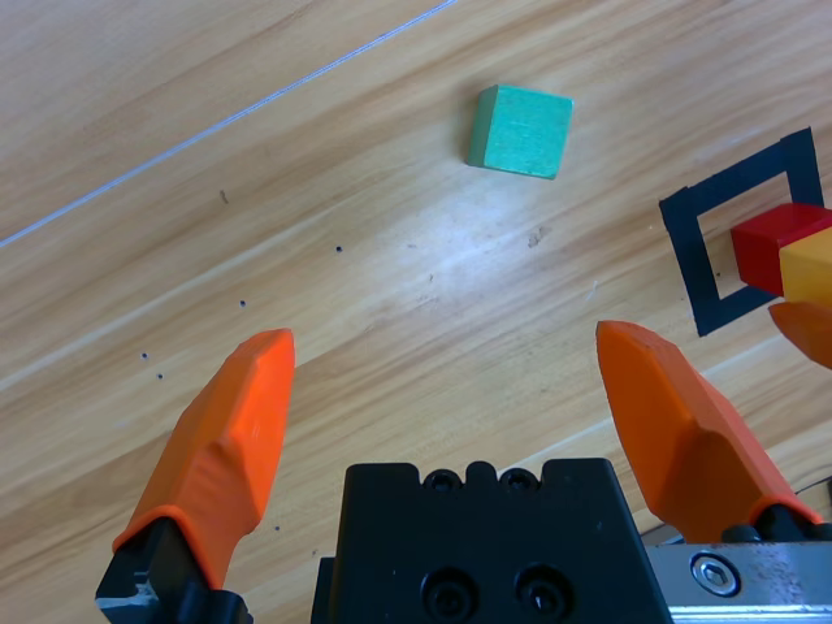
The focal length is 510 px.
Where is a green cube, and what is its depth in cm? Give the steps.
Pixel: (520, 128)
Edge pixels: (512, 172), (527, 89)
Size in the image = √((527 − 512)² + (172 − 89)²) = 84 px
Real size ≈ 4.0 cm
Depth = focal length × real size / size in the image = 510 × 4.0 / 84 = 24.3 cm
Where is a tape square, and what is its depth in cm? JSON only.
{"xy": [689, 254], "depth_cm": 33.0}
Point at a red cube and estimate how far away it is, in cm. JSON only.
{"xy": [767, 239], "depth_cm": 29.9}
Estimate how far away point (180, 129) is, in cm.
27.4
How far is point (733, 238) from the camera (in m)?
0.329
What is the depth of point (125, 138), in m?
0.273
